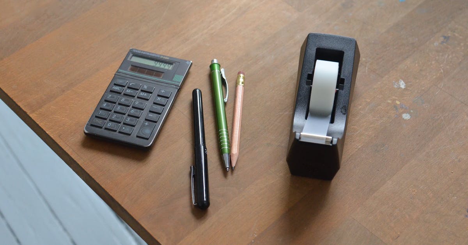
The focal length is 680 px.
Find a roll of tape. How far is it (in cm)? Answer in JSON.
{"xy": [322, 97], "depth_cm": 66.8}
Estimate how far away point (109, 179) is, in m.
0.706
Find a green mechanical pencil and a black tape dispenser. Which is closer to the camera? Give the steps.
Green mechanical pencil: pixel (220, 109), depth ≈ 74.1 cm
Black tape dispenser: pixel (321, 105), depth ≈ 67.1 cm
Compare the depths: 67.1 < 74.1
Closer to the camera: black tape dispenser
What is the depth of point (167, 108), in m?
0.746
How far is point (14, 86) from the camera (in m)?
0.785
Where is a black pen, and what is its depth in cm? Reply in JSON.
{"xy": [199, 155], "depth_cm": 70.8}
